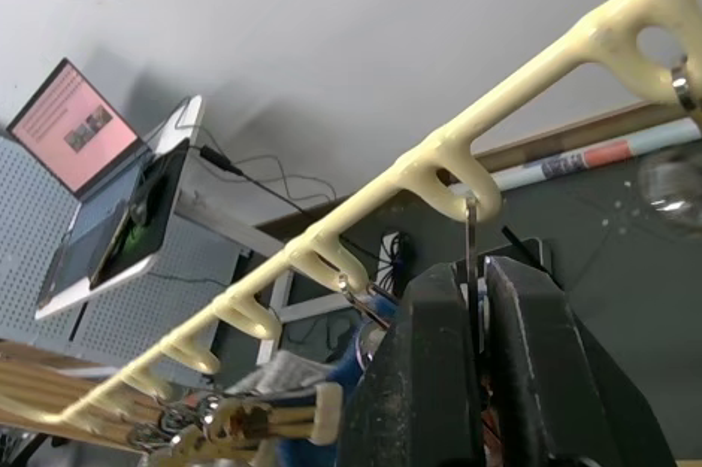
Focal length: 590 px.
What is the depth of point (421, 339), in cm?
7.2
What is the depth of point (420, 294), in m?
0.082
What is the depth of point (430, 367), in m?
0.068
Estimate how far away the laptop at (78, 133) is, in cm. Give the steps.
Real size ≈ 41.7 cm
Edge pixels: (66, 60), (101, 264)
Size in pixels = √((101 - 66)² + (264 - 60)²) = 207 px
Depth = focal length · real size / size in pixels = 590 · 41.7 / 207 = 118.9 cm
